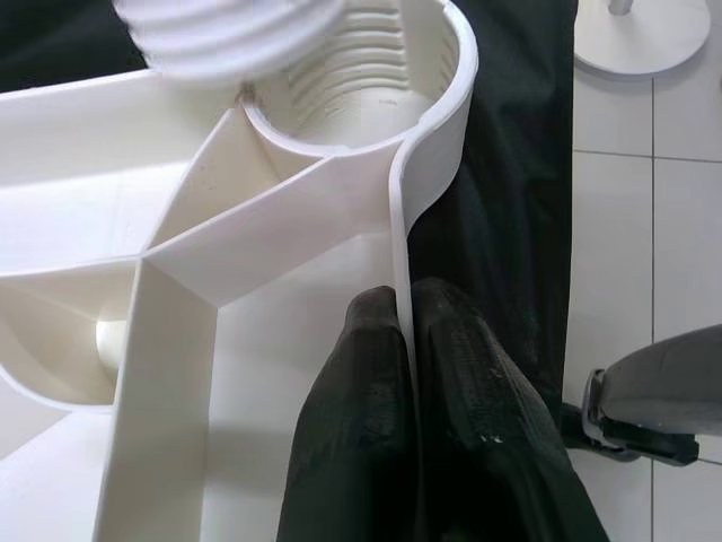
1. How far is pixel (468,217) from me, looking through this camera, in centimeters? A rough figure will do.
12 cm
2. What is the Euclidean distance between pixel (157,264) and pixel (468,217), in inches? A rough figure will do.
3 in
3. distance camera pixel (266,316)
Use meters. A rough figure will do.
0.13 m
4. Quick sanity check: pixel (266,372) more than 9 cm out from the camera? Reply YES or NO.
YES
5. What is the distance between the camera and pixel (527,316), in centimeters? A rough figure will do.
12 cm
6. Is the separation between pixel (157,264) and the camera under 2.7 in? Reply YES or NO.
NO
